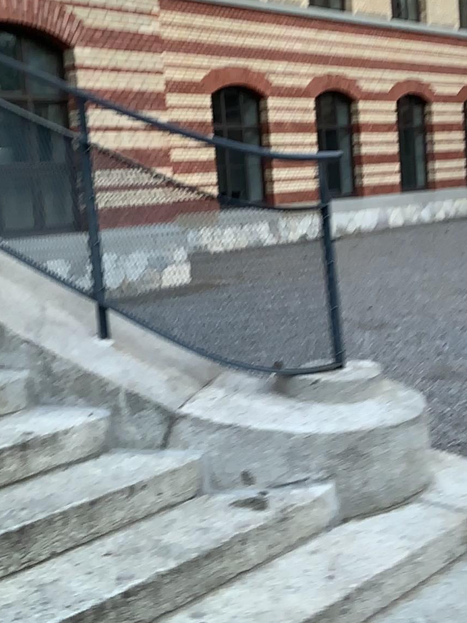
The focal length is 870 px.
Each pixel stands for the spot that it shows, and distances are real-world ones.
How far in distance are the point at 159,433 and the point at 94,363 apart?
372 millimetres

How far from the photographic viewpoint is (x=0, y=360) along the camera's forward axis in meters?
3.39

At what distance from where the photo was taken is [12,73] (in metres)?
3.64

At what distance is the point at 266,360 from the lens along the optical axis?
11.2ft

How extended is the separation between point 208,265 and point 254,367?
1.46ft

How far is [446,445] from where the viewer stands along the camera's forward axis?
4576 millimetres

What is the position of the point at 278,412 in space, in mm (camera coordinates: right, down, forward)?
(163, 365, 3170)

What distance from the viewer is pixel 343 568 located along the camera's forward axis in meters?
2.74

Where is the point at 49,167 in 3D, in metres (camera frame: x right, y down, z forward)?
(-0.77, -0.60, 3.61)

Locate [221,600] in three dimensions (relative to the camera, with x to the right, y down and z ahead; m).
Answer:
(-0.03, 0.83, 2.57)

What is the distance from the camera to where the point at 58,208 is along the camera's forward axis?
142 inches

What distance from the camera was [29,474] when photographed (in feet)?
9.42

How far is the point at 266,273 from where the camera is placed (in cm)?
339

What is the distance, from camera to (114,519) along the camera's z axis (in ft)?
9.19
